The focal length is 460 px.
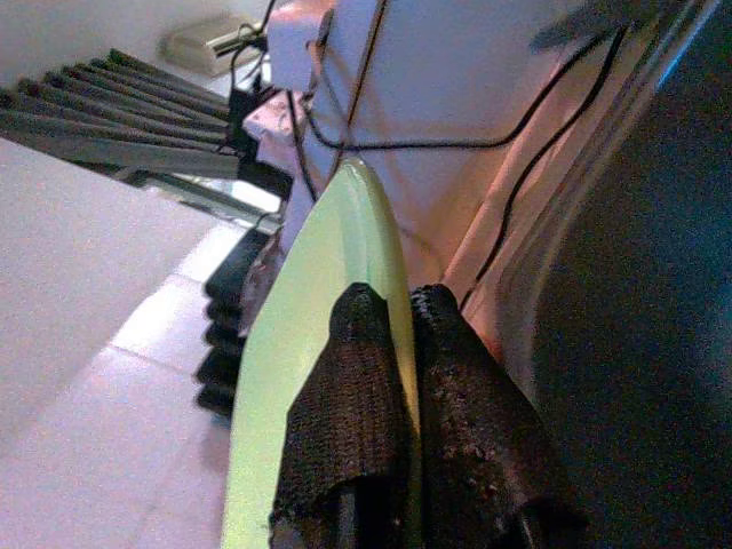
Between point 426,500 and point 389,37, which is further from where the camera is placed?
point 389,37

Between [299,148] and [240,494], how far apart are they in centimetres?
32.8

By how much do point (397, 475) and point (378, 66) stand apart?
1.305ft

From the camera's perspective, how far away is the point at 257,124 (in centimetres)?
47.2

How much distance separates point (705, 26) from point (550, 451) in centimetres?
33.3

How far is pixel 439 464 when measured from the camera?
6.1 cm

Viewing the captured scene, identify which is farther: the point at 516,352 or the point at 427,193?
the point at 427,193

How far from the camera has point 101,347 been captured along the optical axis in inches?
39.70

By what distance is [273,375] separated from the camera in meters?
0.239

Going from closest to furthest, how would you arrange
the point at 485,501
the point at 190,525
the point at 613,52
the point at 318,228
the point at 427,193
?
1. the point at 485,501
2. the point at 318,228
3. the point at 613,52
4. the point at 427,193
5. the point at 190,525

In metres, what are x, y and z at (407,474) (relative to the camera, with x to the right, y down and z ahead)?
(0.006, 0.029, 0.064)

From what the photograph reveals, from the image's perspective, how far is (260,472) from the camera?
0.722 ft

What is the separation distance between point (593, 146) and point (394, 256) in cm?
31.9

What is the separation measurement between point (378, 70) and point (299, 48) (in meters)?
0.070

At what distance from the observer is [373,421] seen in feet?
0.197

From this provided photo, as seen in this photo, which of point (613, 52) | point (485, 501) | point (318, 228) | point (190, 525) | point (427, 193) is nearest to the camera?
point (485, 501)

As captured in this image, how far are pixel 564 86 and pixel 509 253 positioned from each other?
15.6 centimetres

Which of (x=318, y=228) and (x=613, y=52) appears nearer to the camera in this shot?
(x=318, y=228)

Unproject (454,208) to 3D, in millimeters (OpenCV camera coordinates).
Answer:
(94, -63, 474)

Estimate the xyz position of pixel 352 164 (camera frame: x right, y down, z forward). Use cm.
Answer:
(-0.3, -3.1, 13.6)

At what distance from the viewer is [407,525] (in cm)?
6.2

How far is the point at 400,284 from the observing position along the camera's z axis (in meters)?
0.088

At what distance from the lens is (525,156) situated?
42.3cm
